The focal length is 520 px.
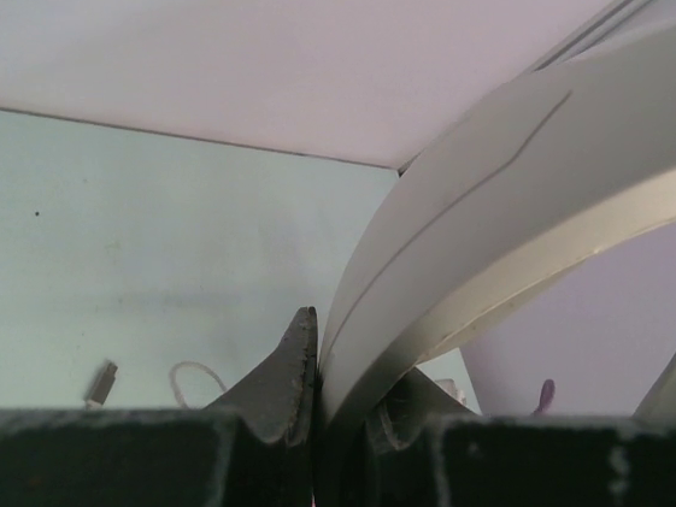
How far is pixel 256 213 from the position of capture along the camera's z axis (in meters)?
0.793

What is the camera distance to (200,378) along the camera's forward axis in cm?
62.9

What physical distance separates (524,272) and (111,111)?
0.721 m

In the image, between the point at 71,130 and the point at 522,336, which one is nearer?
the point at 71,130

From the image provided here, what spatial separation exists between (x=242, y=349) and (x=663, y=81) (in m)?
0.655

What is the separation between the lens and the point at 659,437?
0.033 meters

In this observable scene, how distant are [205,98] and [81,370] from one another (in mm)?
383

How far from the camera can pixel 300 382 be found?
9.0cm

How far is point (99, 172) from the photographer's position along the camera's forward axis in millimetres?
665

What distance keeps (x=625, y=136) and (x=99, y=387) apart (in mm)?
594

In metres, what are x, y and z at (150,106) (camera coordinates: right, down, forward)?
(-0.250, -0.196, 0.695)

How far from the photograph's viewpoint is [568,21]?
773 mm

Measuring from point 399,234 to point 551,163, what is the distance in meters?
0.027

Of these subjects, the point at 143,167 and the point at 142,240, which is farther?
the point at 143,167

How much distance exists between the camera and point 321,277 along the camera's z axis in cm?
81.8

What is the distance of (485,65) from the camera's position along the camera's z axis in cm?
81.8

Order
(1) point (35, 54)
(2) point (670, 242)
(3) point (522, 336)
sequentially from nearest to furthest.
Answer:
(1) point (35, 54) → (2) point (670, 242) → (3) point (522, 336)

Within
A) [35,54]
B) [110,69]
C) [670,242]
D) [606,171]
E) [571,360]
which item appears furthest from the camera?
[571,360]

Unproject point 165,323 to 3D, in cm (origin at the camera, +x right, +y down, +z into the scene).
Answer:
(-20.9, 8.5, 63.2)

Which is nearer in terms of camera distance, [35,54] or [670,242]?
[35,54]

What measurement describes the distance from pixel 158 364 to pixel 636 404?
684 millimetres

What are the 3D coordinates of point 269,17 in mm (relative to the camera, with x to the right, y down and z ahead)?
(-80, -277, 611)

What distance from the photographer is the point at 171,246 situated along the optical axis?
2.242 feet
